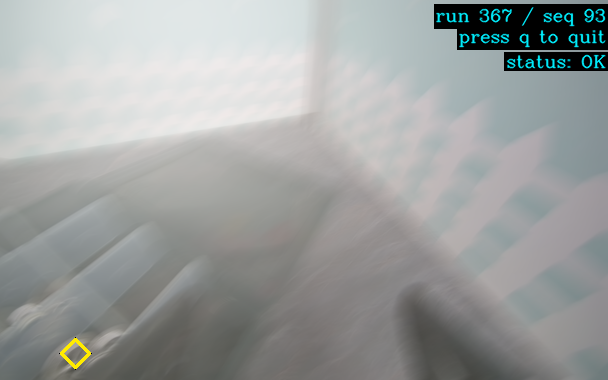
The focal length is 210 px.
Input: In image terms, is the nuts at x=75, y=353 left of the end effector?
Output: yes
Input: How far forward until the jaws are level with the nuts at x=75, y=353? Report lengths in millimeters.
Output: approximately 41 mm
